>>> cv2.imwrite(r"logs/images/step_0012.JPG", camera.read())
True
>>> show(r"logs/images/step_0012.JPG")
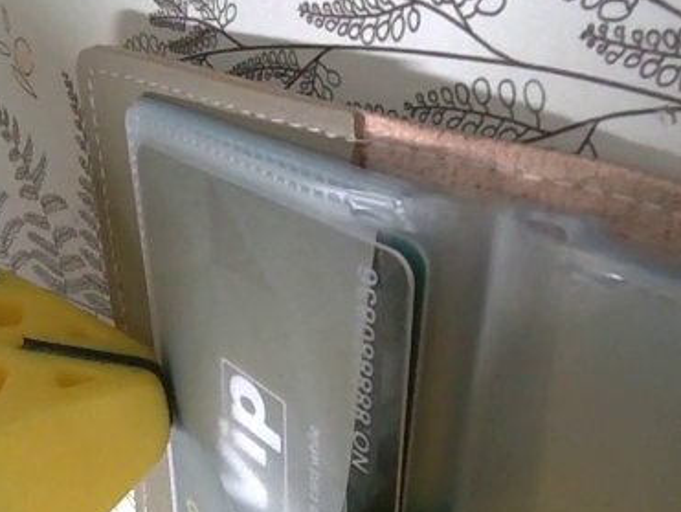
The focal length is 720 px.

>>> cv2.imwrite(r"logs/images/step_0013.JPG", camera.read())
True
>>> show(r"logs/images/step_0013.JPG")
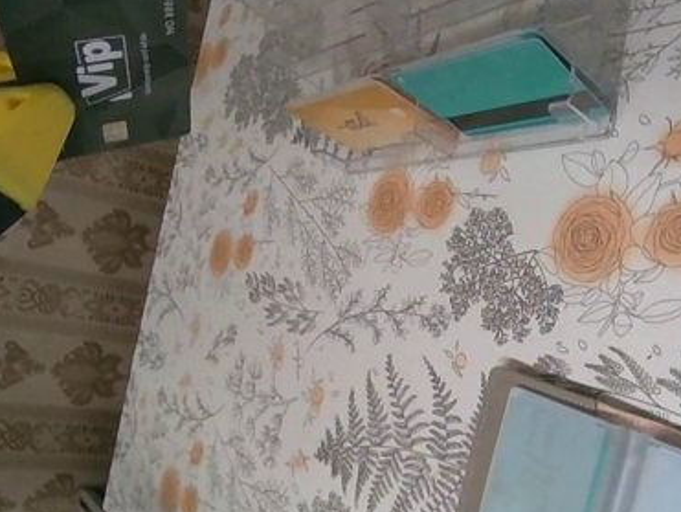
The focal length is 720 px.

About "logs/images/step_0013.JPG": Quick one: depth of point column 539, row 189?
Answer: Approx. 337 mm.
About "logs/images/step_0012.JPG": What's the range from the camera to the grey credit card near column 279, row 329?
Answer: Approx. 98 mm.
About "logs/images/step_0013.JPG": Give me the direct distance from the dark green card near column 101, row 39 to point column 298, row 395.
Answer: Approx. 291 mm.
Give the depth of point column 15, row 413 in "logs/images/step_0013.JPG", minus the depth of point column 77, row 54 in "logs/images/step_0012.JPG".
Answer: 593 mm.
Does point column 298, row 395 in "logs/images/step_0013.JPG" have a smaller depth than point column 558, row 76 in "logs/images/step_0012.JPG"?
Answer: Nope.
